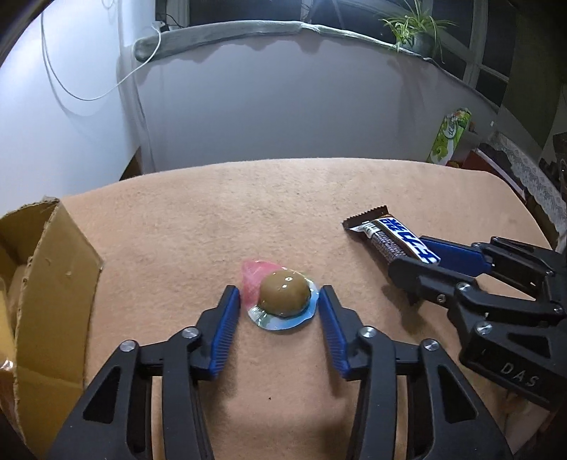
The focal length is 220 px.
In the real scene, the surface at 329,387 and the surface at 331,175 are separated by 6.7 inches, point to point.
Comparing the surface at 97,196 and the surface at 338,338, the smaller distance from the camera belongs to the surface at 338,338.
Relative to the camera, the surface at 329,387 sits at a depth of 3.3 inches.
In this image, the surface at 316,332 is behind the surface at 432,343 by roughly 1.6 inches.
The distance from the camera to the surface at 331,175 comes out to 7.6 inches.
